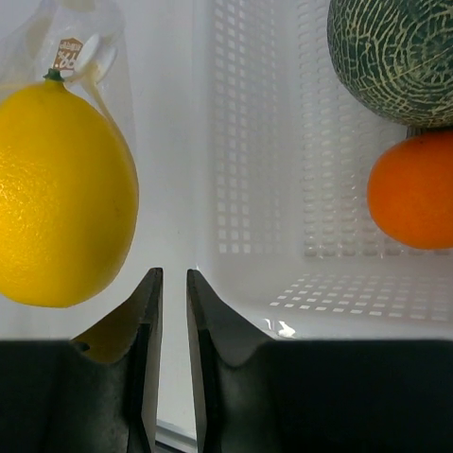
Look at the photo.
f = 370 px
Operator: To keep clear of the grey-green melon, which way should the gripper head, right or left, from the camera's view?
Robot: left
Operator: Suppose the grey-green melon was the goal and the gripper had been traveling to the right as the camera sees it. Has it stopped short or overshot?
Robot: stopped short
